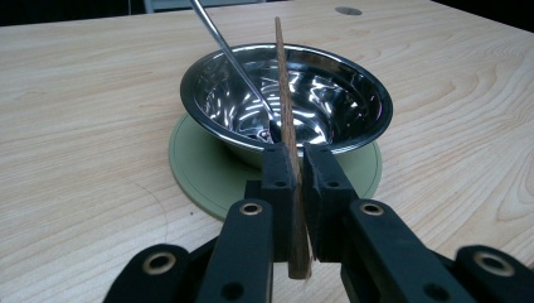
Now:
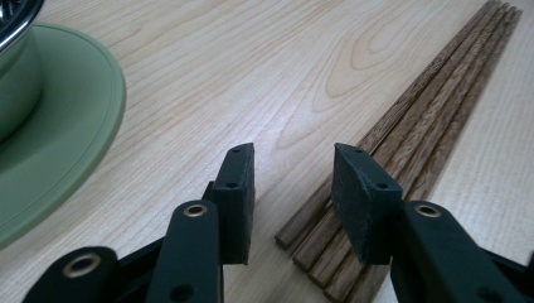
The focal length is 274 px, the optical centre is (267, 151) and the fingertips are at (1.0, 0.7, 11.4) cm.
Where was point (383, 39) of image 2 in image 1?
out of view
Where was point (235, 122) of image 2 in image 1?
[461, 192]
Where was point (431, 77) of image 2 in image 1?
out of view
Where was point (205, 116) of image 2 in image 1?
[437, 182]
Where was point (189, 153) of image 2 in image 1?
[433, 203]
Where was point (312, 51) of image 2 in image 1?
[506, 157]
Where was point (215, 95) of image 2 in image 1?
[440, 169]
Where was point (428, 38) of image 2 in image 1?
out of view
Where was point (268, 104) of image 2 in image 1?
[482, 186]
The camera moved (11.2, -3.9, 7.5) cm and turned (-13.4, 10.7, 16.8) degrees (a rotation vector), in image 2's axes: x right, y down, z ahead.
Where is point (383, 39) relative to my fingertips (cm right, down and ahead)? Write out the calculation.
In image 1: out of view, so can't triangulate
Depth: about 18.2 cm
Right of the camera = (x - centre x) * depth / focal length = (383 - 267) * 18.2 / 274 = 7.7 cm
Down from the camera = (y - centre y) * depth / focal length = (39 - 151) * 18.2 / 274 = -7.4 cm
Offset = (right, down, depth) - fingertips = (7.7, -7.4, 18.2) - (1.0, 0.7, 11.4) = (6.7, -8.1, 6.8) cm
Is that point where the fingertips would close? no
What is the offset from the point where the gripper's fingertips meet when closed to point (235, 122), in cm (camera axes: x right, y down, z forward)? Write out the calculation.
In image 1: (461, 192)
Lens distortion: small
Corrected for the turn = (461, 192) rotated by (13.4, -10.7, -16.8) degrees = (389, 82)
Parallax in x = 389 - 235 = 154 px
Pixels from centre = 389 - 267 = 122 px
Depth = (focal length * move right - pixels from centre * move ahead) / parallax = (274 * 11.2 - 122 * 7.5) / 154 = (3068.8 - 915) / 154 = 2153.8 / 154 = 14.0 cm
Right of the camera = (x - centre x) * depth / focal length = (235 - 267) * 14.0 / 274 = -1.6 cm
Down from the camera = (y - centre y) * depth / focal length = (122 - 151) * 14.0 / 274 = -1.5 cm
Offset = (right, down, depth) - fingertips = (-1.6, -1.5, 14.0) - (1.0, 0.7, 11.4) = (-2.6, -2.2, 2.6) cm
Is that point where the fingertips would close? no
